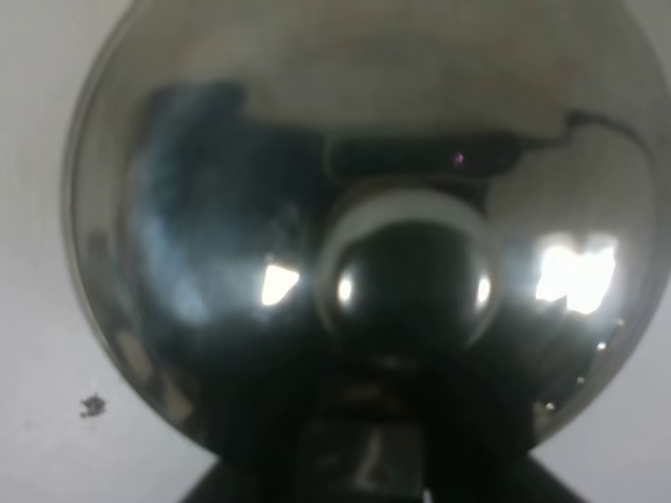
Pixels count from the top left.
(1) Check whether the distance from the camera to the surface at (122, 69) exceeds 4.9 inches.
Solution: Yes.
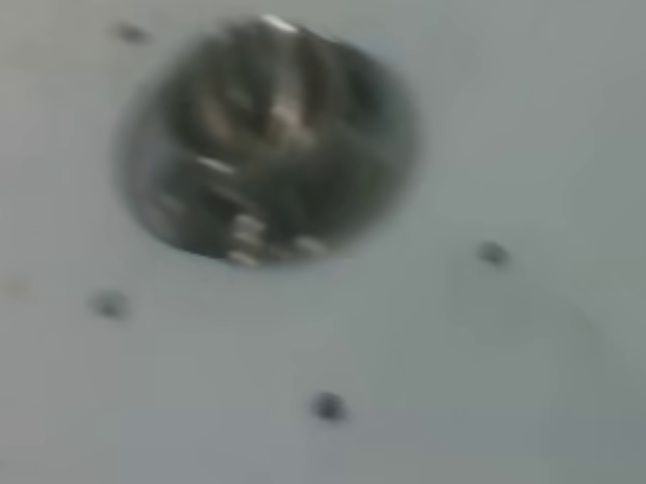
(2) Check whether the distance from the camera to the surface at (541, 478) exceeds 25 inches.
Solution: No.
